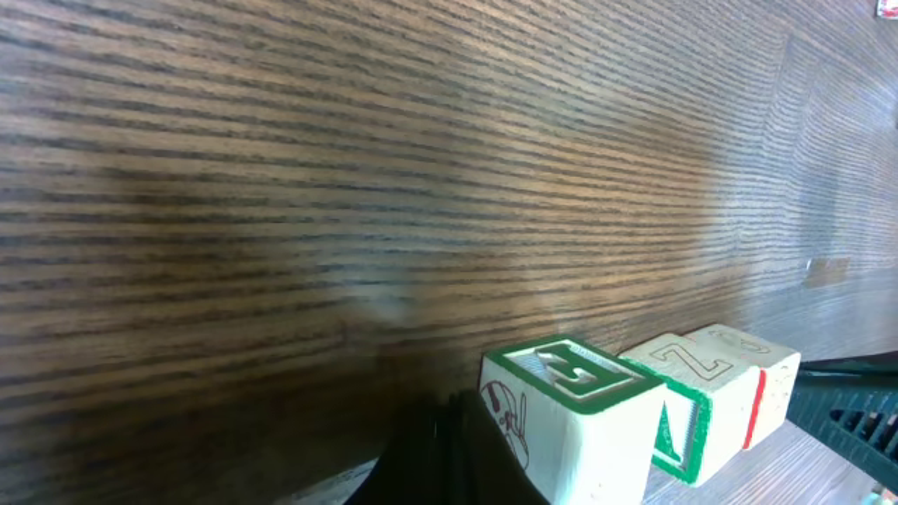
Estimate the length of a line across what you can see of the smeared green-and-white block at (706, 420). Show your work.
Physical span ≈ 3.9 cm
Opposite edges: (681, 337), (721, 466)
Span in the image = √((721 − 681)² + (466 − 337)²) = 135 px
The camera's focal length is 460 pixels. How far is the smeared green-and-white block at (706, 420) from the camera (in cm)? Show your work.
Distance = focal length × physical span ÷ span in the image = 460 × 3.9 ÷ 135 = 13.3 cm
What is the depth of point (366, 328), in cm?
8.4
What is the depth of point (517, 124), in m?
0.094
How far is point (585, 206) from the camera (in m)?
0.114
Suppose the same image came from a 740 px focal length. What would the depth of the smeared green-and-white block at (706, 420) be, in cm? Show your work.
Distance = focal length × physical span ÷ span in the image = 740 × 3.9 ÷ 135 = 21.4 cm
